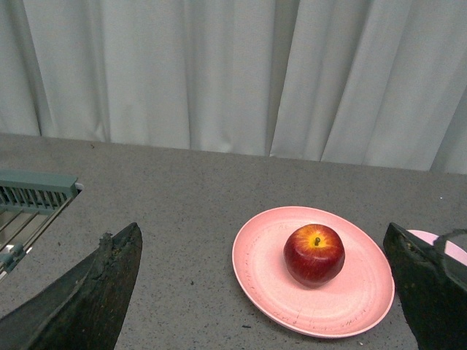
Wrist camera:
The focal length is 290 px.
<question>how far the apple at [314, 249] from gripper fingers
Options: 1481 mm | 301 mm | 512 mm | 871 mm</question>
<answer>301 mm</answer>
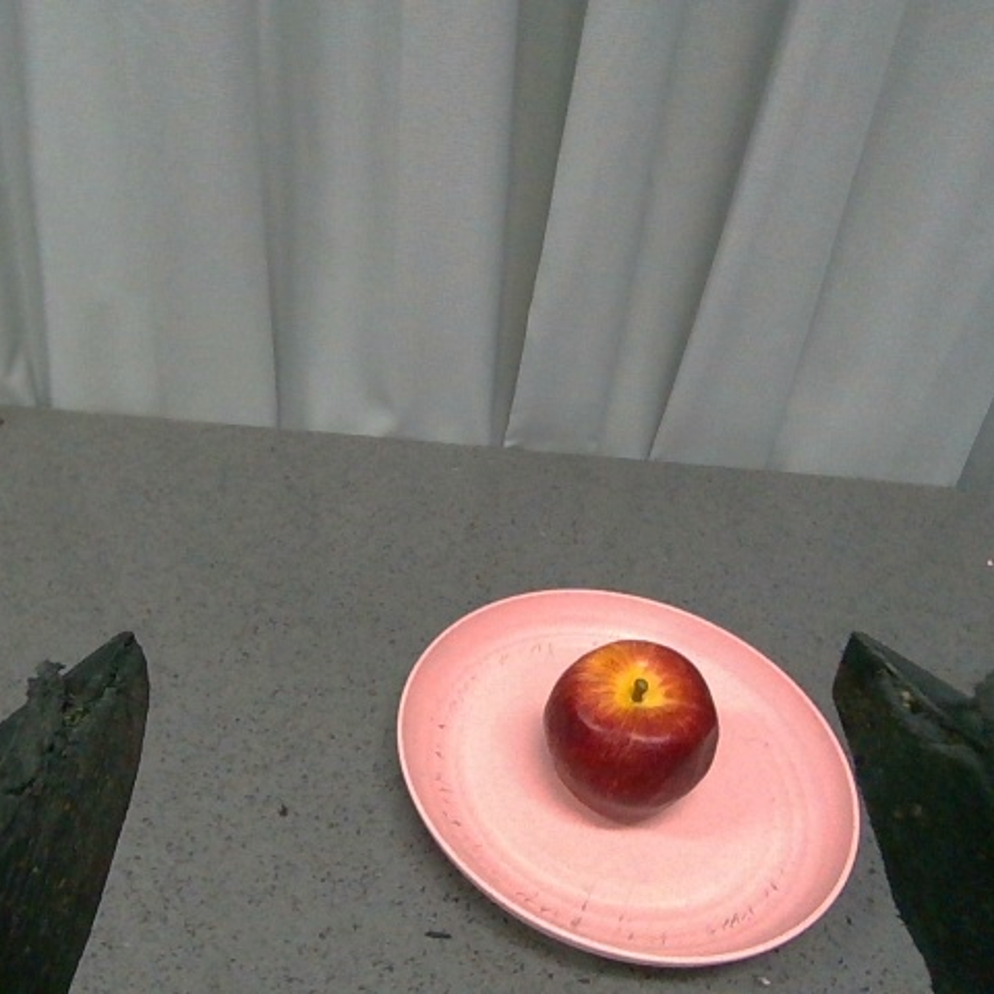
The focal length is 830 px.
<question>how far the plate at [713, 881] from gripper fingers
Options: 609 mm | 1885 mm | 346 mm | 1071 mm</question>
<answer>346 mm</answer>
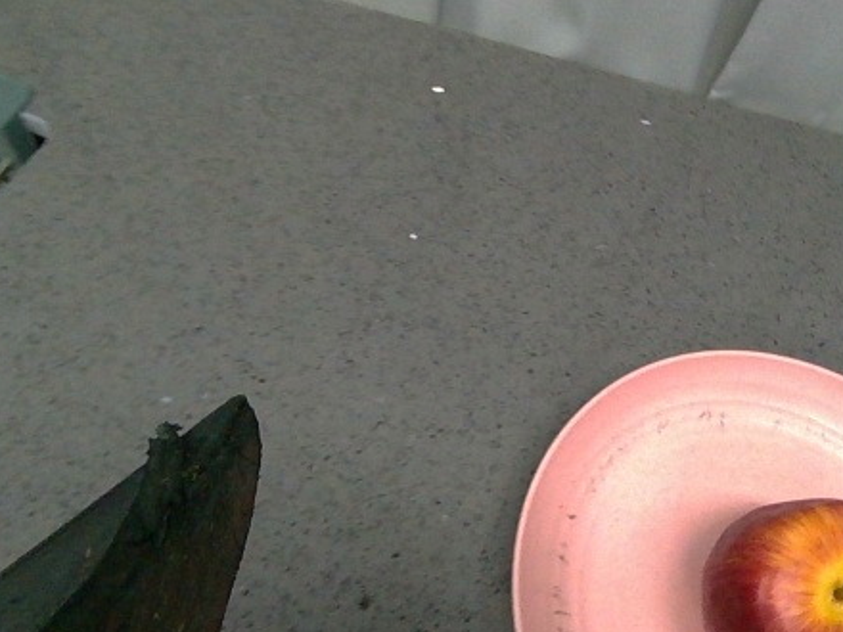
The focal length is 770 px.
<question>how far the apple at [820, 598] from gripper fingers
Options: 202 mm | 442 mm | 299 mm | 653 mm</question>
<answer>202 mm</answer>
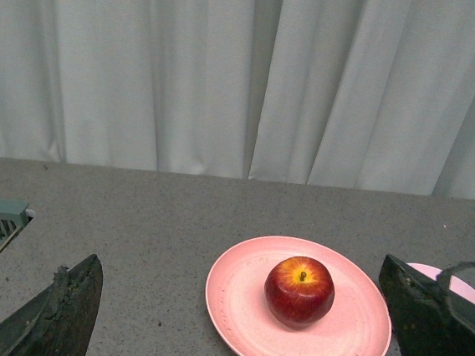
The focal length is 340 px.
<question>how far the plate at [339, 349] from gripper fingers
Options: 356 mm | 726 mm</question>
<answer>356 mm</answer>
